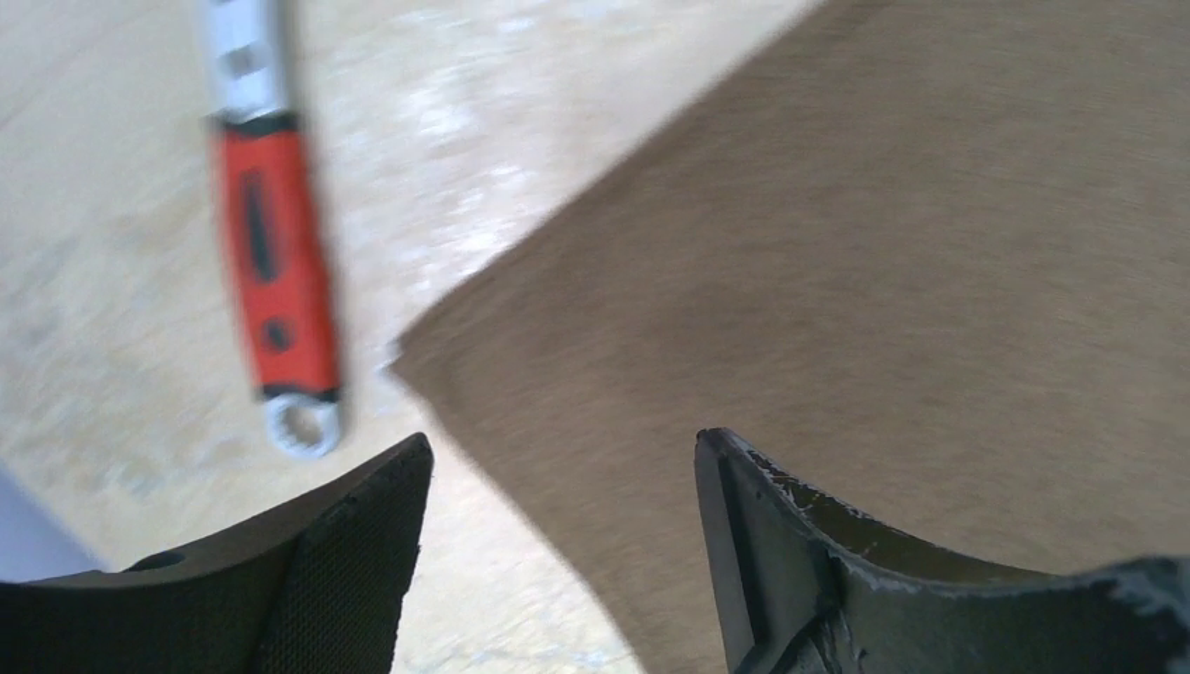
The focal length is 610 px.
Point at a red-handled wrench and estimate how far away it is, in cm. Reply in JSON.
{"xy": [265, 200], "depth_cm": 20.9}
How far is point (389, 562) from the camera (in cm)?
11.7
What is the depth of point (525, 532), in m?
0.263
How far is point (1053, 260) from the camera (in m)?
0.197
